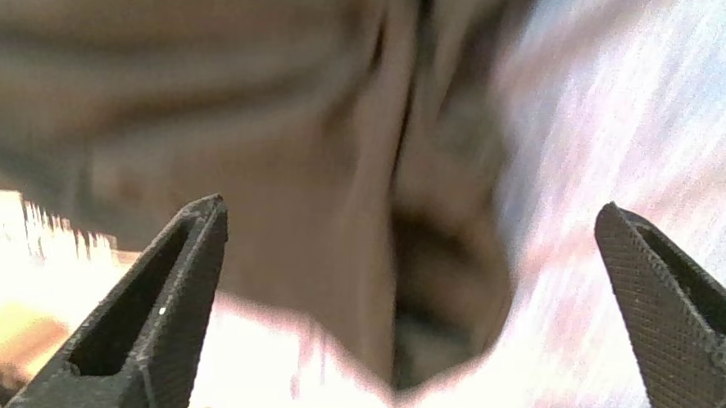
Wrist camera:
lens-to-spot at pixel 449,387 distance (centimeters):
22
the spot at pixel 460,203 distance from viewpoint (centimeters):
19
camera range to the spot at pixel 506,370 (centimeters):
21
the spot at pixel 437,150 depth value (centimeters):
19
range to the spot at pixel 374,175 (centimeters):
20
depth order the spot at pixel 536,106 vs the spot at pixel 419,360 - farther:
spot at pixel 419,360
